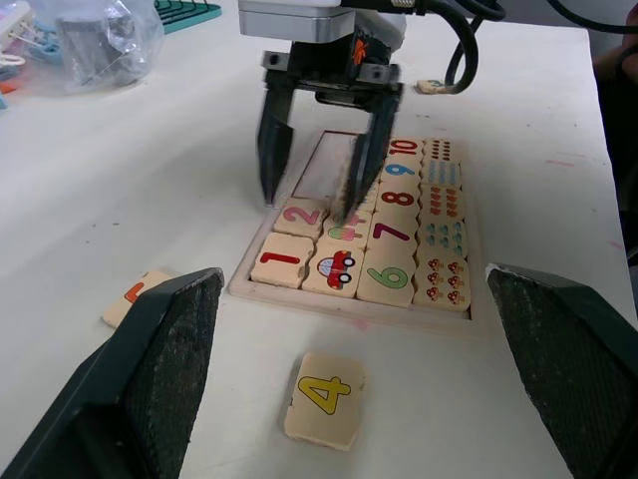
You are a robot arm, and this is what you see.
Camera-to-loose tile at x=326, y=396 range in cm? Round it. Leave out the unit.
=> 15
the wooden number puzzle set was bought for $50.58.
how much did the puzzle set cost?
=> the puzzle set cost $50.58.
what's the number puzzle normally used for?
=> teaching kids numbers and counting
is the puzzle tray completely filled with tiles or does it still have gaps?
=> it still has gaps, so it's only partly filled.
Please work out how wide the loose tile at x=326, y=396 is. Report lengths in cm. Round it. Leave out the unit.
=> 3
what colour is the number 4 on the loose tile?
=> yellow
